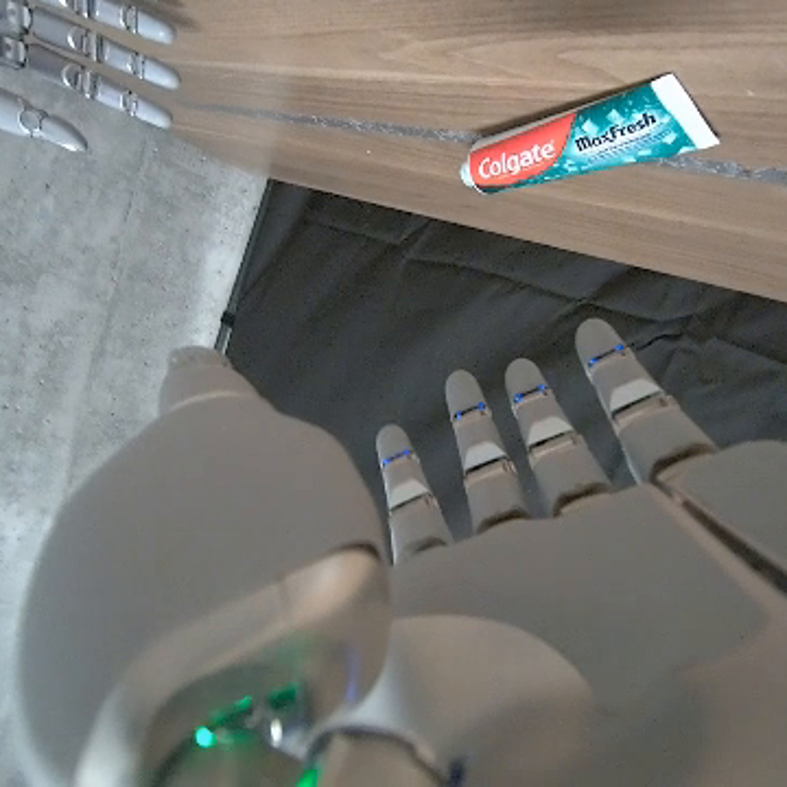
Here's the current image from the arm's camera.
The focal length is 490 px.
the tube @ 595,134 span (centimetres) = 16.0
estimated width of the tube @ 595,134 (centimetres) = 4.0
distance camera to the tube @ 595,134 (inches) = 11.2
